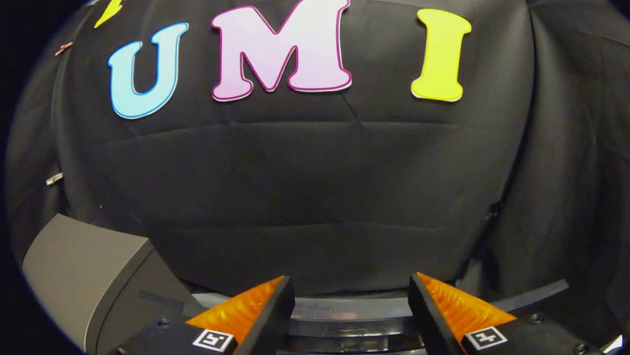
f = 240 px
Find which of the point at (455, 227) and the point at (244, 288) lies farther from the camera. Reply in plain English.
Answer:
The point at (244, 288) is the farther one.
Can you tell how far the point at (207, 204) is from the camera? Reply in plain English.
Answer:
Somewhere near 672 mm.
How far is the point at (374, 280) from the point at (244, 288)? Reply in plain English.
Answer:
About 514 mm.
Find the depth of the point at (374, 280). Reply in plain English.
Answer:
It's 783 mm away.
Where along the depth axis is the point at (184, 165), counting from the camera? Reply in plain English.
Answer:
Close to 624 mm.
